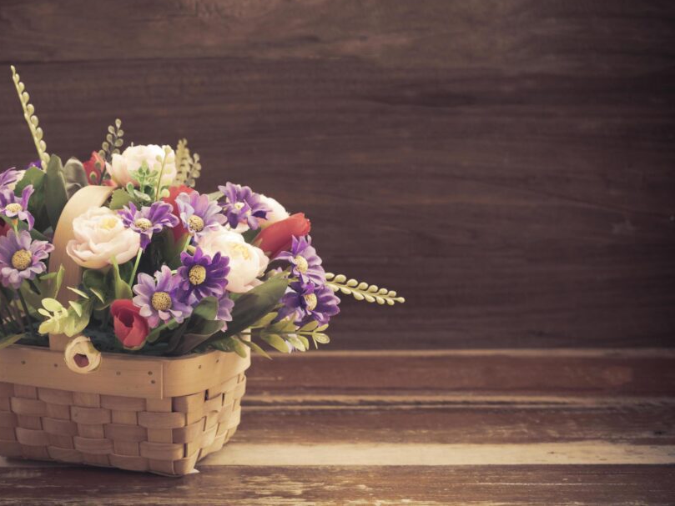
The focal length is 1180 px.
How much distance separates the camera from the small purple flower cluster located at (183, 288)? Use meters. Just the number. 0.778
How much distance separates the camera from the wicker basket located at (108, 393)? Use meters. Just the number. 0.811
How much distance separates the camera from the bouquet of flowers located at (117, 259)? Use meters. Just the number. 0.779
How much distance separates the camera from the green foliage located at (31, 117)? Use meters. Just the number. 0.881
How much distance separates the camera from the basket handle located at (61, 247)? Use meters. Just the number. 0.808
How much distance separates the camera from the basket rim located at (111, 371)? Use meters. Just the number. 0.806
